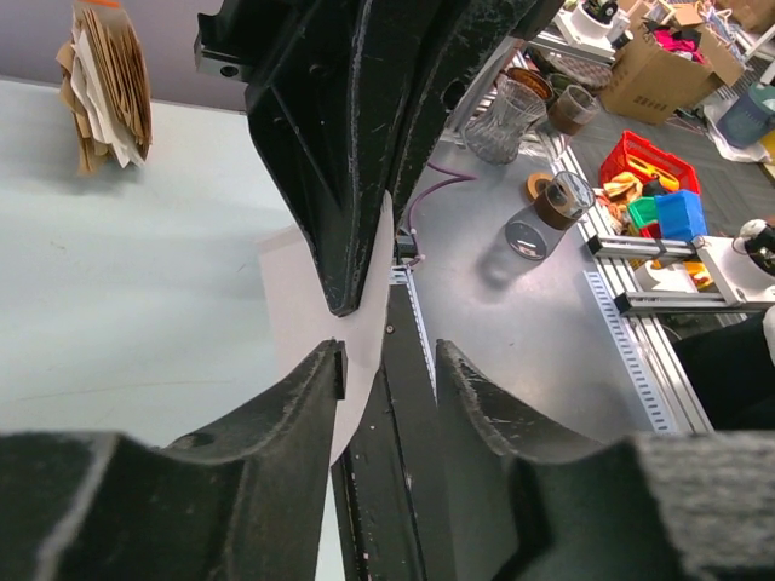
The approach-axis offset between the TCP and the paper near (303,321) is 0.04 m.
